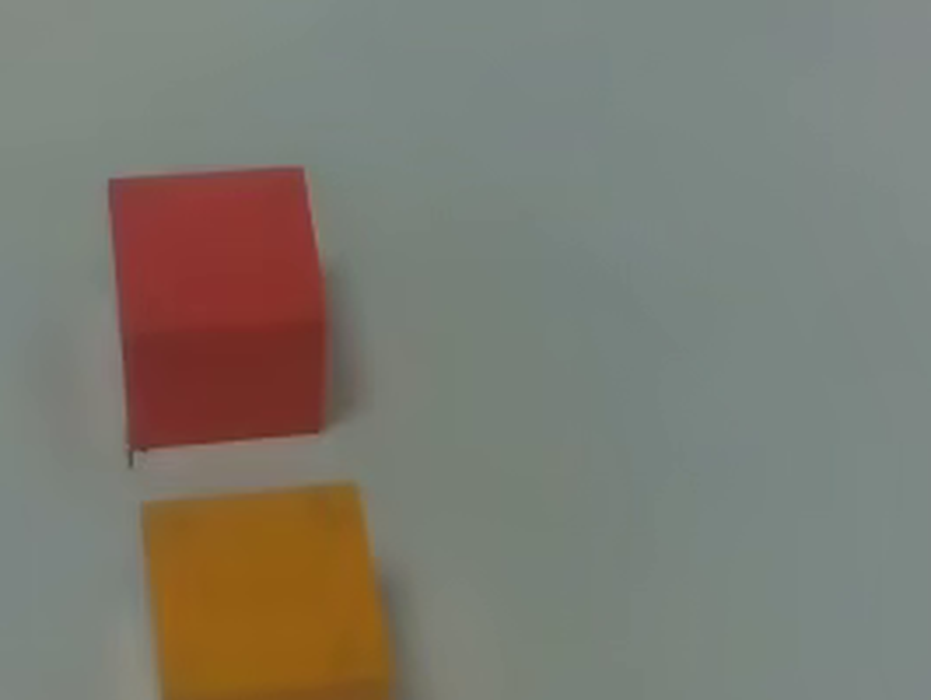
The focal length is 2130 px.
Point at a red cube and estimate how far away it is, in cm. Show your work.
Location: (222, 292)
Edge pixels: (212, 174), (233, 439)
Apparent size = sqrt((233 - 212)^2 + (439 - 174)^2) = 266 px
Real size: about 5.3 cm
Distance = focal length * real size / apparent size = 2130 * 5.3 / 266 = 42.4 cm
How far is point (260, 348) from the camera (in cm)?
40.8
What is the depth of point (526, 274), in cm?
46.7
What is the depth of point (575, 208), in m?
0.480
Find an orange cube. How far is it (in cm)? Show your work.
Location: (267, 631)
Edge pixels: (157, 651), (390, 629)
Apparent size = sqrt((390 - 157)^2 + (651 - 629)^2) = 234 px
Real size: about 4.0 cm
Distance = focal length * real size / apparent size = 2130 * 4.0 / 234 = 36.4 cm
